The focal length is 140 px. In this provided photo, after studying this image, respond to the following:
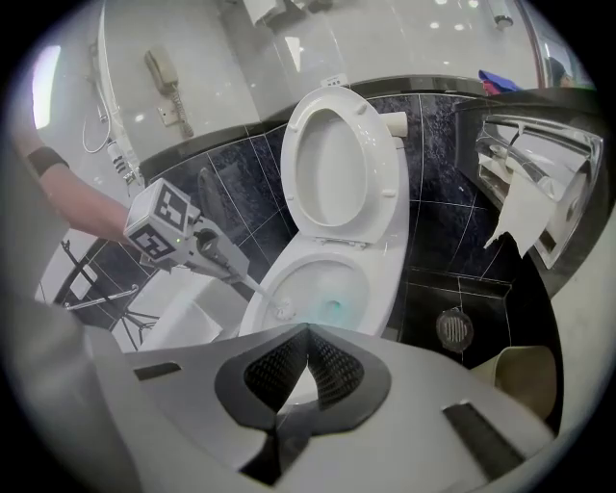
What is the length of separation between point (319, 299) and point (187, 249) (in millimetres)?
489

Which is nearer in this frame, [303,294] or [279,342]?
[279,342]

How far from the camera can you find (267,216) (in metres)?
0.739

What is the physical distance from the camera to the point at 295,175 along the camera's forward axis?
0.404 metres

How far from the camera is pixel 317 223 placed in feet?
1.397

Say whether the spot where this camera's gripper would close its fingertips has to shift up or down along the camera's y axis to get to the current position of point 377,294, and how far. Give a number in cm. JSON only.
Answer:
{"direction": "down", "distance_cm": 5.6}

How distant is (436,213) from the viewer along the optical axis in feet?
1.603

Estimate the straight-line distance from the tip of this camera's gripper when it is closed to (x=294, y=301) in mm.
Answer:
441

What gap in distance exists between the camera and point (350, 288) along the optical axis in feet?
1.604

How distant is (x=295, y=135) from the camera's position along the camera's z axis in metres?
0.358

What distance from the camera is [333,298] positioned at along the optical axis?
21.96 inches

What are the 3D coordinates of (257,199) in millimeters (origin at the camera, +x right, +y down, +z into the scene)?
(-251, -237, 668)

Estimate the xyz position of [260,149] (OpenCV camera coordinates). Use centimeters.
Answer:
(-24.0, -48.8, 61.9)

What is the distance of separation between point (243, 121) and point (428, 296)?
1246 mm

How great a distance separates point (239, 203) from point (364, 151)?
0.532m

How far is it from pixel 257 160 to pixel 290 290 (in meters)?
0.618

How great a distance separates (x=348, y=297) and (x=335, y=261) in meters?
0.145

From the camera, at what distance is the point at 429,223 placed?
1.748ft

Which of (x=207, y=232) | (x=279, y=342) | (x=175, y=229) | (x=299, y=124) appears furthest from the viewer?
(x=299, y=124)

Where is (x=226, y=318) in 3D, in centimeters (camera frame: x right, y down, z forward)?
(-38.4, 32.7, 58.8)

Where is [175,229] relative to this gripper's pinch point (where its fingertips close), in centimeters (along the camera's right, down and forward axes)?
(-16.6, -7.7, 4.3)

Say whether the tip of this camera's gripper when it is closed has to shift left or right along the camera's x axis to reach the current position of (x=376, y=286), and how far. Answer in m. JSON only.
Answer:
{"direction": "right", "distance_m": 0.176}

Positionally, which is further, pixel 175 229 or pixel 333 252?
pixel 333 252

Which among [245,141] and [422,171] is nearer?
[422,171]

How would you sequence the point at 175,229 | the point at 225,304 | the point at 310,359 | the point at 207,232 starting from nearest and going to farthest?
the point at 310,359, the point at 175,229, the point at 207,232, the point at 225,304

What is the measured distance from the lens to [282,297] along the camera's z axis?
48.3 cm

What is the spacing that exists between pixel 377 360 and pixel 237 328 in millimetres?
777
